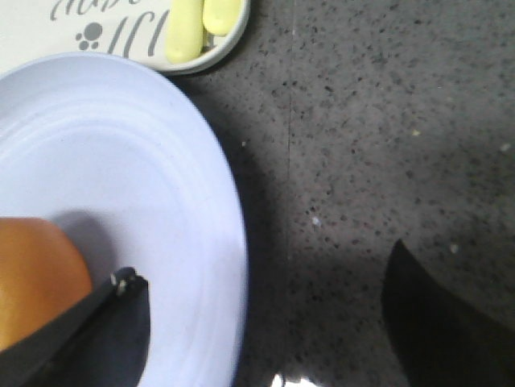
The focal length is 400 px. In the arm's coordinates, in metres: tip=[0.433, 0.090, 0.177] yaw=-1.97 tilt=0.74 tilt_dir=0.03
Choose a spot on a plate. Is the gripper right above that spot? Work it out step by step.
Plate: pixel (162, 201)
Spot straight below the gripper: (312, 296)
Offset right in the picture ≈ -0.071 m
Offset up in the picture ≈ 0.047 m
Picture right, in the arm's axes = (cos(yaw), sin(yaw)) = (cos(-1.97), sin(-1.97)) = (-0.389, -0.921)
Picture up, in the arm's axes = (-sin(yaw), cos(yaw)) = (0.921, -0.389)
Move = offset right × picture right + offset up × picture up = -0.071 × (-0.389, -0.921) + 0.047 × (0.921, -0.389) = (0.071, 0.047) m
Goal = tip + move = (0.433, 0.090) + (0.071, 0.047) = (0.504, 0.137) m
Length of the move = √(0.071² + 0.047²) = 0.085 m
Lined up (within 0.02 m)? 0.085 ≥ 0.02, so no
